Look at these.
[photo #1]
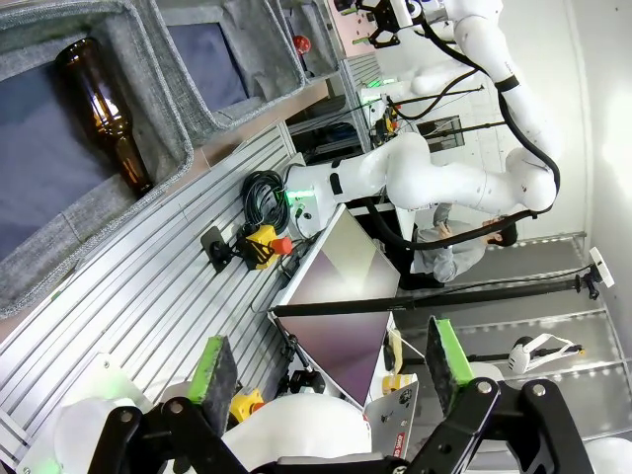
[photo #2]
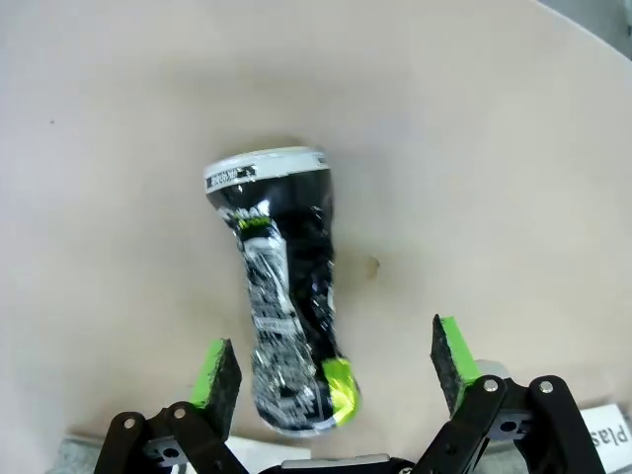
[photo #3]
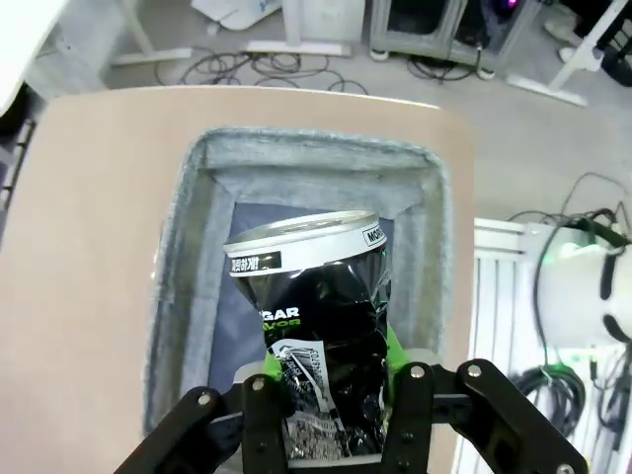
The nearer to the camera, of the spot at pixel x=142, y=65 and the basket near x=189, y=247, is the basket near x=189, y=247.
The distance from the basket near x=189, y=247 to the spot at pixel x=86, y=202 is eighteen centimetres.
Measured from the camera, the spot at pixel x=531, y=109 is one hundred thirty-seven centimetres away.
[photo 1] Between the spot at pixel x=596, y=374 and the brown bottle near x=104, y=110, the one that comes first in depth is the brown bottle near x=104, y=110.
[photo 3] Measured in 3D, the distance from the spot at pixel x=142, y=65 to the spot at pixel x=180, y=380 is one hundred sixty-five centimetres.
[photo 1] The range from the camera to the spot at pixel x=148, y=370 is fifty-one centimetres.
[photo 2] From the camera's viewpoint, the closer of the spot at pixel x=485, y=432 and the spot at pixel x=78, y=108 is the spot at pixel x=485, y=432.
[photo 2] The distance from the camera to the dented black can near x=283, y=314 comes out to fifteen centimetres.
